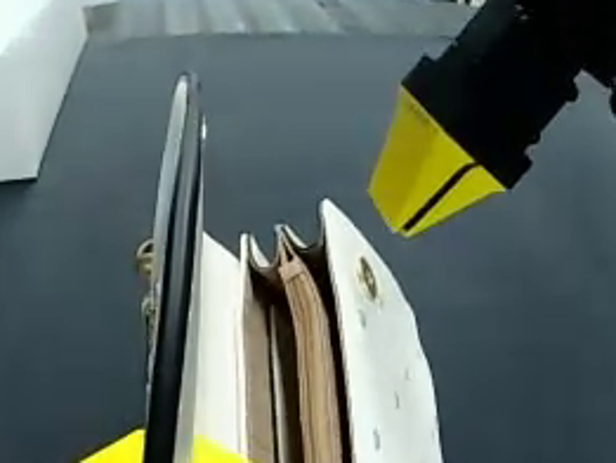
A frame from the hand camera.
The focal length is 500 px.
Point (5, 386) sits 30.0 cm from the camera.
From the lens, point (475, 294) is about 43.0 cm away.
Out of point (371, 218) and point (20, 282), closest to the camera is point (20, 282).
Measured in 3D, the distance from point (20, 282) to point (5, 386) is 10.2 cm.
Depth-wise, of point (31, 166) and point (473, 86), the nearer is point (473, 86).
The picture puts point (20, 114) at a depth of 42.3 cm.
